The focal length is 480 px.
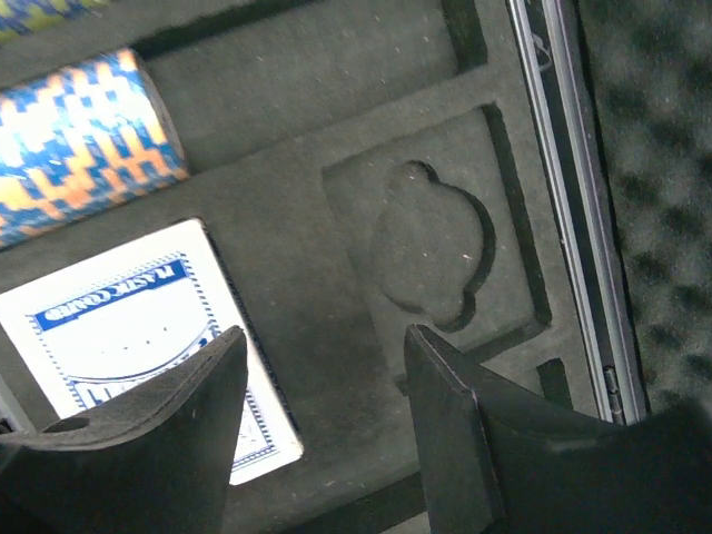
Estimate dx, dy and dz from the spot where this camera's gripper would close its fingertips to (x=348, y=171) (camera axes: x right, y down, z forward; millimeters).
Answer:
(7, -54, 21)

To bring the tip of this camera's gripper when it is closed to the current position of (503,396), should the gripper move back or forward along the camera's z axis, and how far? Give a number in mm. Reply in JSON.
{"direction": "back", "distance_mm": 61}

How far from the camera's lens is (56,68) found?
0.431ft

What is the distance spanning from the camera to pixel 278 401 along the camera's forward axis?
0.16 metres

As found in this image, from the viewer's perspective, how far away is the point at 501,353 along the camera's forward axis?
192 mm

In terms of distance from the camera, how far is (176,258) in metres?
0.14

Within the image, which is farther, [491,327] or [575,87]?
[491,327]

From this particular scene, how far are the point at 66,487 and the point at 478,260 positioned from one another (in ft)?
0.58

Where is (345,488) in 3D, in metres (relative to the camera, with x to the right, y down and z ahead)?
(-0.005, 0.098, 0.211)

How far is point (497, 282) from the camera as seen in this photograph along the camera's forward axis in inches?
7.70

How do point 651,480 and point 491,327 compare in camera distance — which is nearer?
point 651,480

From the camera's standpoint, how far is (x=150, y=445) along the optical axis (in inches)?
2.69

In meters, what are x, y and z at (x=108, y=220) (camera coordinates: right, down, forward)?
(-0.076, -0.014, 0.144)

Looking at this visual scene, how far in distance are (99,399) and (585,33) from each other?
7.99 inches

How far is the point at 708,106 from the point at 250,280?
164mm

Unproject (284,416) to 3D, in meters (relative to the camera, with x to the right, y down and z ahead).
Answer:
(-0.025, 0.051, 0.163)

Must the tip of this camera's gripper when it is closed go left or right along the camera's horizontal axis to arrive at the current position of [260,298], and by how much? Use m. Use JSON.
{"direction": "left", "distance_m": 0.023}

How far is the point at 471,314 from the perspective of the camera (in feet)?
0.65

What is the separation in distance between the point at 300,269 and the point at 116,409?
8.8 centimetres

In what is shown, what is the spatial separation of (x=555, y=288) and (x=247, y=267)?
0.12 m

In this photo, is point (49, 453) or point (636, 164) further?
point (636, 164)

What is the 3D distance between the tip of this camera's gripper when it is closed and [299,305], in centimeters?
2.0

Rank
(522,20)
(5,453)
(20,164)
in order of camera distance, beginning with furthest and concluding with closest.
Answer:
(522,20) > (20,164) > (5,453)

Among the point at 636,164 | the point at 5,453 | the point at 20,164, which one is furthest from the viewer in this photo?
the point at 636,164

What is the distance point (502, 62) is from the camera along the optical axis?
164 millimetres

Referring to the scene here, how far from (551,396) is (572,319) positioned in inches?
1.67

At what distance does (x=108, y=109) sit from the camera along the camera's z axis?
0.404 feet
